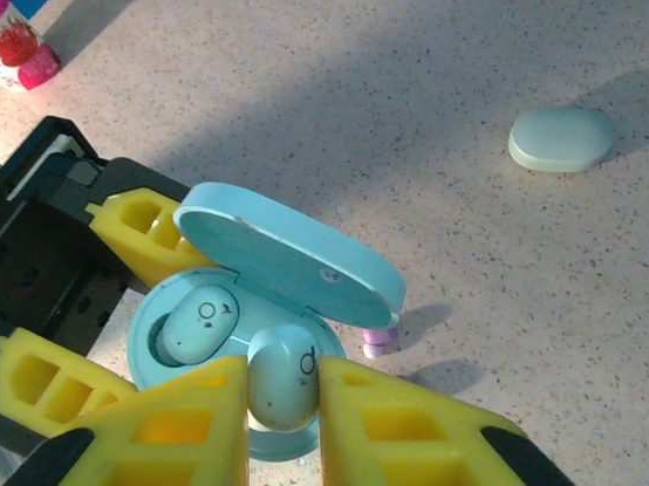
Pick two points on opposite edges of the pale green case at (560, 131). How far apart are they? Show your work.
Real size ≈ 4.4 cm
Opposite edges: (560, 107), (560, 172)
Size in pixels = 172 − 107 = 65 px
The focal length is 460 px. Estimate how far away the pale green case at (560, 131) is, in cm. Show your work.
Distance = focal length × real size ÷ size in pixels = 460 × 4.4 ÷ 65 = 31.1 cm
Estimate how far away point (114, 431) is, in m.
0.063
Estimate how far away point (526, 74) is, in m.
0.346
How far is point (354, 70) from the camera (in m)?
0.390
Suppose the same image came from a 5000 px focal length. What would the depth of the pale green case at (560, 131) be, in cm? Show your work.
Distance = focal length × real size ÷ size in pixels = 5000 × 4.4 ÷ 65 = 338.5 cm
